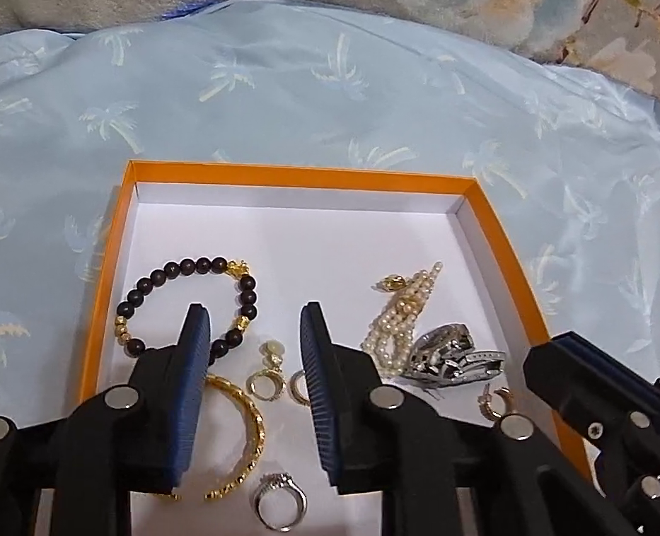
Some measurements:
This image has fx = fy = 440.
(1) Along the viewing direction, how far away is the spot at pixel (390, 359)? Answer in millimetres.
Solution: approx. 206 millimetres
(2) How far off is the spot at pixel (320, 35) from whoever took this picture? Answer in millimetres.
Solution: approx. 300 millimetres
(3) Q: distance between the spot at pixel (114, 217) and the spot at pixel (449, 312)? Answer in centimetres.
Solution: approx. 18 centimetres
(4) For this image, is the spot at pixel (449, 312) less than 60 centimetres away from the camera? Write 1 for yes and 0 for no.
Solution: 1
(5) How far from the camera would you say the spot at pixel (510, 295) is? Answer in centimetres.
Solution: approx. 23 centimetres
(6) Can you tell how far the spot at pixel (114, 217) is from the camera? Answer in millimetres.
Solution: approx. 184 millimetres
